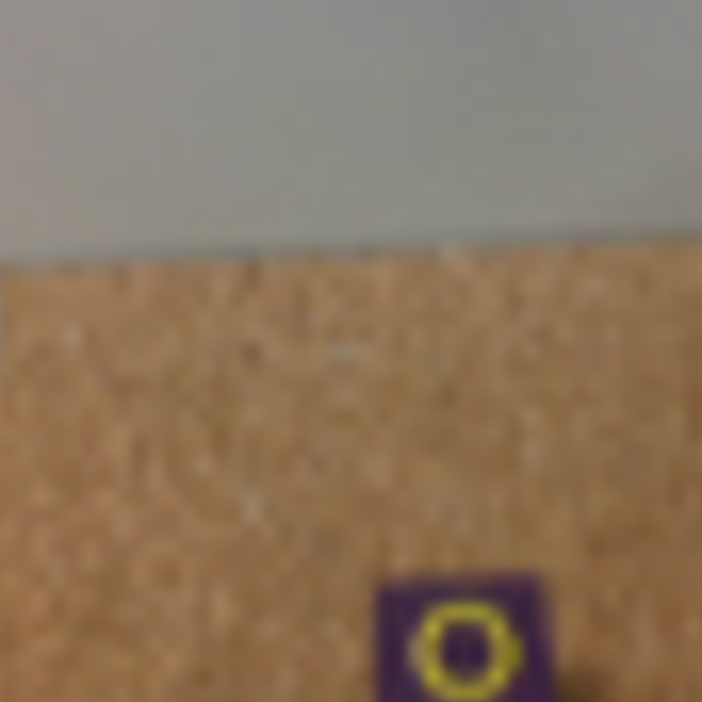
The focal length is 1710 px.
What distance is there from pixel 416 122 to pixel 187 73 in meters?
0.06

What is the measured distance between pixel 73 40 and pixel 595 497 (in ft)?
0.54

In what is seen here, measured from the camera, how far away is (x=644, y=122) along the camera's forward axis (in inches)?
16.88

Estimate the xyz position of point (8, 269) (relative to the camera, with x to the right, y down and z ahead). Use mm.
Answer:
(-89, -21, 453)

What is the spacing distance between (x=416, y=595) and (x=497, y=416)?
84 millimetres

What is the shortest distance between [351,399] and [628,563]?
8.0 centimetres

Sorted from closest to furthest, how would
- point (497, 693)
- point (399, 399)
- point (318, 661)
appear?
point (497, 693) → point (318, 661) → point (399, 399)

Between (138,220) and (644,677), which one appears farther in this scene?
(138,220)

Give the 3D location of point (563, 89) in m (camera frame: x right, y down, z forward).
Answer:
(0.053, -0.065, 0.423)

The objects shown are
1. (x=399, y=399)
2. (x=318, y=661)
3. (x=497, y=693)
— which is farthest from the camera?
(x=399, y=399)

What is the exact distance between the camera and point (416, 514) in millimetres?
390

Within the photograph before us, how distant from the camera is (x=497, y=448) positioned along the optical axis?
0.40 meters

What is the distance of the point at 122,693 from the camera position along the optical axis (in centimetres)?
36.4

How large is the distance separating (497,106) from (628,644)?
0.14 meters

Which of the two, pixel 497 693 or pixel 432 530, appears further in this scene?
pixel 432 530

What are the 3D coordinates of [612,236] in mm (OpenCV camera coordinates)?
(69, -30, 448)

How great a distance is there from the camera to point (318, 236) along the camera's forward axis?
451 millimetres

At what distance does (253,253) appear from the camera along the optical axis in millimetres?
451

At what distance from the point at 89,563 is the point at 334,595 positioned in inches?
2.20

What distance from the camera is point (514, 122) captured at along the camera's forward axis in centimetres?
43.0

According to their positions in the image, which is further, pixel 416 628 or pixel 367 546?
pixel 367 546

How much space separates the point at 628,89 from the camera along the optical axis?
0.42 m

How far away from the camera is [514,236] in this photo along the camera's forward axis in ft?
1.48
